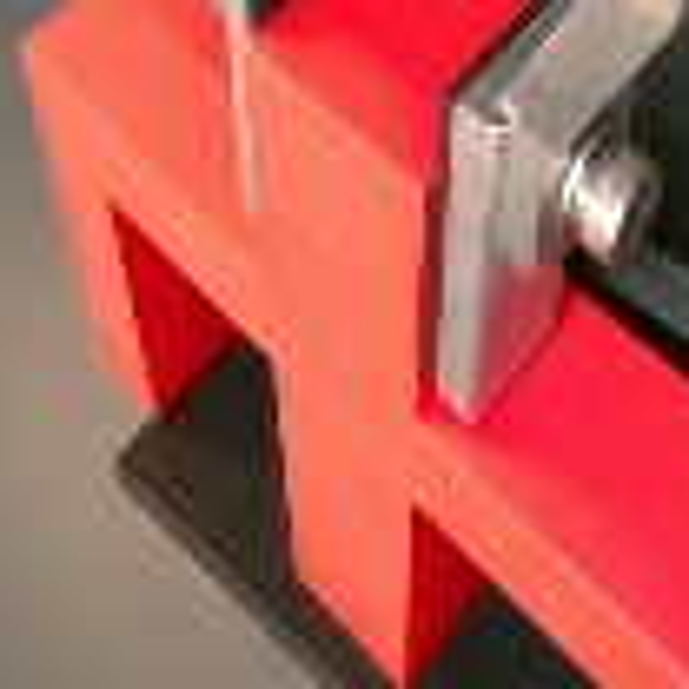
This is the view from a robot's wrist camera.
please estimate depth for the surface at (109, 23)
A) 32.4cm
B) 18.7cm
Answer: B) 18.7cm
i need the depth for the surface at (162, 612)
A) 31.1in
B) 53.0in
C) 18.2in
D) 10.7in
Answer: D) 10.7in
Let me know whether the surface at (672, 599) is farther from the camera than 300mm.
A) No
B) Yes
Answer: A) No
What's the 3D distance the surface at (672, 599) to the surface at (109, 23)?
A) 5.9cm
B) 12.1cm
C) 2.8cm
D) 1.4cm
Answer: B) 12.1cm
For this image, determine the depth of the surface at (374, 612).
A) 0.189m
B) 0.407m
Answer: A) 0.189m
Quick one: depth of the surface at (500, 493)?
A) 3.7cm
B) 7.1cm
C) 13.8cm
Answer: C) 13.8cm
